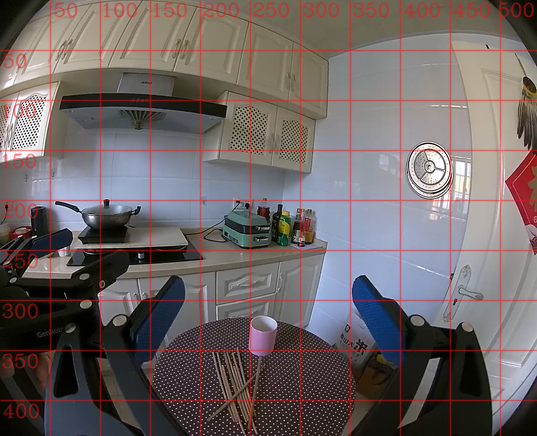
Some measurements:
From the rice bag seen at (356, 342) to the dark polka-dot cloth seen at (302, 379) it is 74.1 cm.
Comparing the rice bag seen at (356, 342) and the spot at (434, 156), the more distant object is the rice bag seen at (356, 342).
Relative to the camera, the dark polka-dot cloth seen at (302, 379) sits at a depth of 44.2 cm.
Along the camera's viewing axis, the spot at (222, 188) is 152.1 cm out.
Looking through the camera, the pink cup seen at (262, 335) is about 51.4 cm away.
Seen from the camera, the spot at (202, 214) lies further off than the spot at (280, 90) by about 34.2 cm.
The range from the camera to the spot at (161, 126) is 110.3 cm.
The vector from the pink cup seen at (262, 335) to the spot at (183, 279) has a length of 55.3 cm.
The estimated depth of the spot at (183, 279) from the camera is 90.3 cm.
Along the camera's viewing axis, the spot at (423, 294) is 82.8 cm out.
